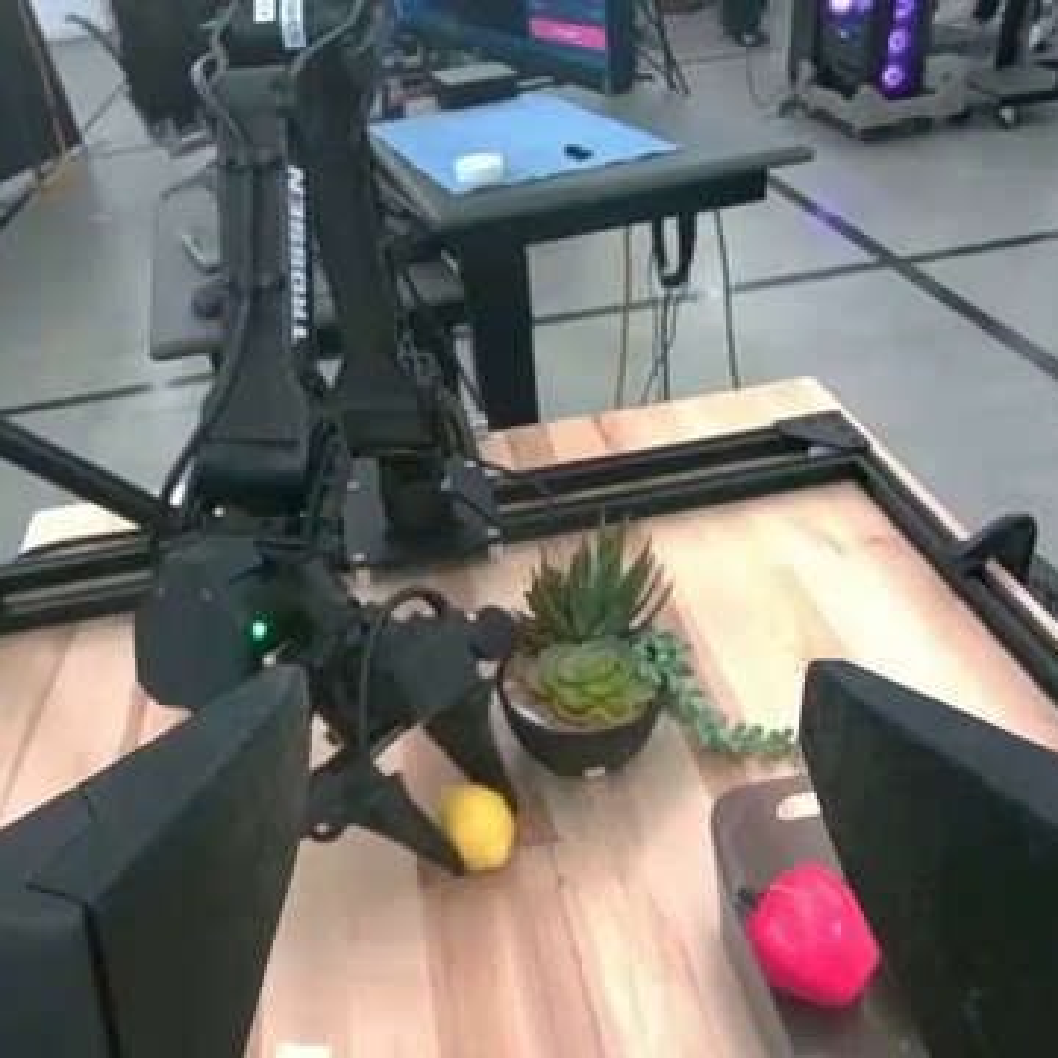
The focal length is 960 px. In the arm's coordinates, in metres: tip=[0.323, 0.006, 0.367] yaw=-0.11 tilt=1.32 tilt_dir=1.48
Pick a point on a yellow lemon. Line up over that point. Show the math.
Yellow lemon: pixel (474, 812)
Spot straight below the gripper: below the picture
Gap right in the picture ≈ -0.034 m
Gap up in the picture ≈ 0.265 m
Picture right, in the arm's axes = (cos(yaw), sin(yaw)) = (cos(-0.11), sin(-0.11)) = (0.994, -0.110)
Picture up, in the arm's axes = (-sin(yaw), cos(yaw)) = (0.110, 0.994)
Move = gap right × picture right + gap up × picture up = -0.034 × (0.994, -0.110) + 0.265 × (0.110, 0.994) = (-0.005, 0.267) m
Goal = tip + move = (0.323, 0.006) + (-0.005, 0.267) = (0.318, 0.273) m
Length of the move = √((-0.005)² + 0.267²) = 0.267 m
Already lined up (within 0.02 m)? 0.267 ≥ 0.02, so no
